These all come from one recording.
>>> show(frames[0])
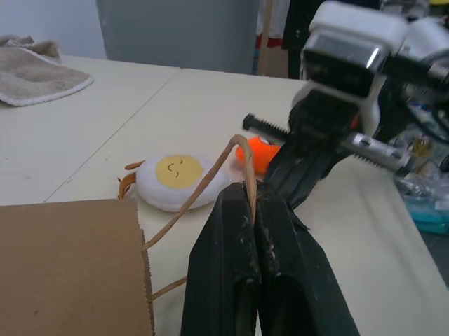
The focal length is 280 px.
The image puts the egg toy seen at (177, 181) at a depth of twenty-seven centimetres.
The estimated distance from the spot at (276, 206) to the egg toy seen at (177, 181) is twenty-one centimetres.
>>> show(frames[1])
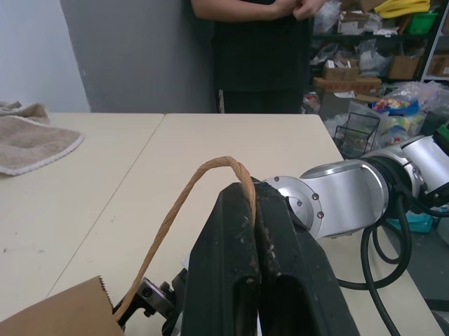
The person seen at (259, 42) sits eighty-seven centimetres from the camera.
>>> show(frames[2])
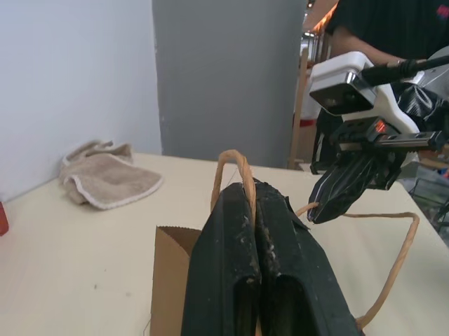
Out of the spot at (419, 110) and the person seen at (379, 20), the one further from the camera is the person seen at (379, 20).
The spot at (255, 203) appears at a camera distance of eight centimetres.
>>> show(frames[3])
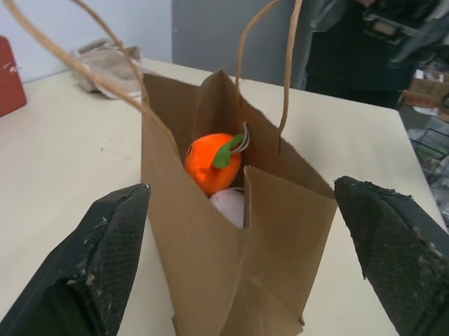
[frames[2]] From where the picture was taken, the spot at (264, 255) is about six centimetres away.
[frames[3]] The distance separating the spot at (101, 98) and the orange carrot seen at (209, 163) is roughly forty-four centimetres.
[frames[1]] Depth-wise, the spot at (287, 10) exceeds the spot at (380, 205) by fifty-eight centimetres.
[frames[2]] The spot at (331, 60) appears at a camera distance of twenty-one centimetres.
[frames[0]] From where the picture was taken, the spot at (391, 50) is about fifteen centimetres away.
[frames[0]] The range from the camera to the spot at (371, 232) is twenty-nine centimetres.
